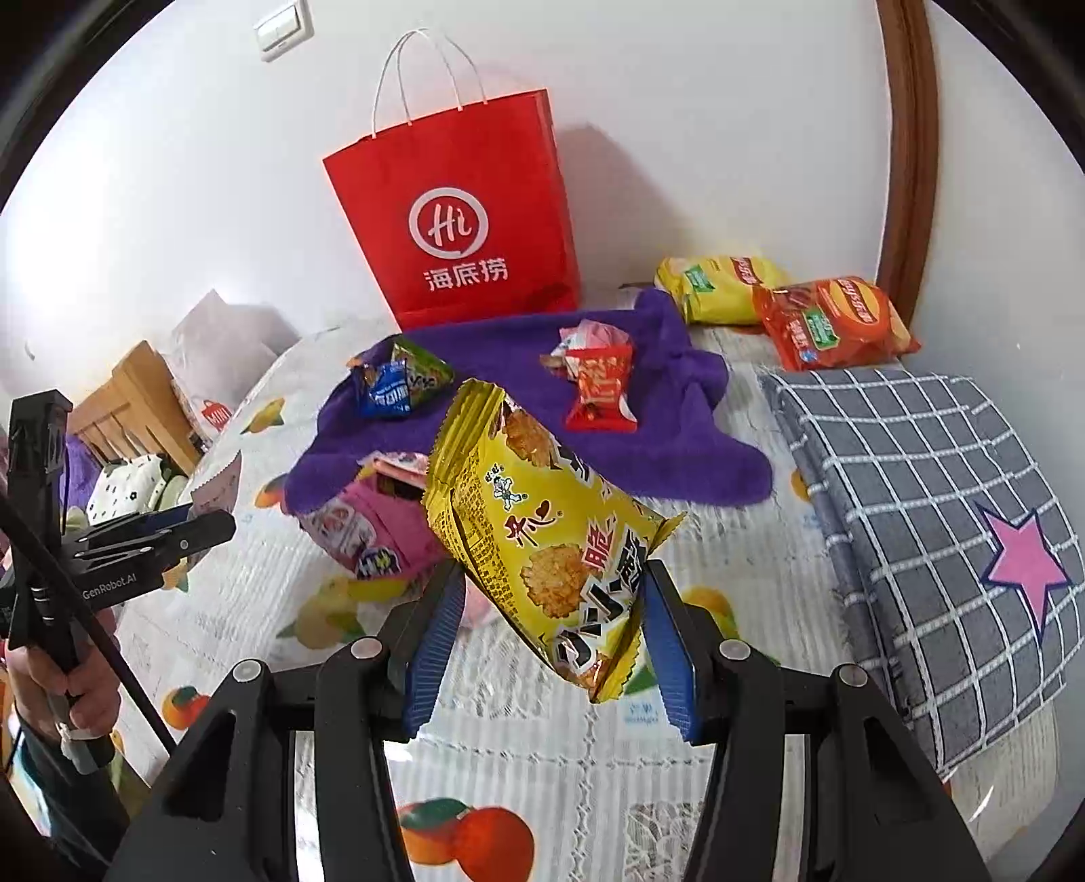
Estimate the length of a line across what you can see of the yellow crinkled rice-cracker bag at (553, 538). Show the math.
True size: about 4.6 cm
Edges: (502, 613), (598, 475)
Size in pixels = sqrt((598 - 502)^2 + (613 - 475)^2) = 168 px
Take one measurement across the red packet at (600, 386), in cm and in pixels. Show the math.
True size: about 7.0 cm
Edges: (600, 348), (601, 430)
Size in pixels = sqrt((601 - 600)^2 + (430 - 348)^2) = 82 px
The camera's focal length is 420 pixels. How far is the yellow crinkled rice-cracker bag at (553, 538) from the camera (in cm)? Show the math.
Depth = focal length * true size / size in pixels = 420 * 4.6 / 168 = 11.5 cm
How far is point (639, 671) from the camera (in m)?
0.203
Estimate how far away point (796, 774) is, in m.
0.140
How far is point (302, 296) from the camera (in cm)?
56.8
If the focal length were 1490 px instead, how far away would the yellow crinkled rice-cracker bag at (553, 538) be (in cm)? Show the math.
Depth = focal length * true size / size in pixels = 1490 * 4.6 / 168 = 40.8 cm
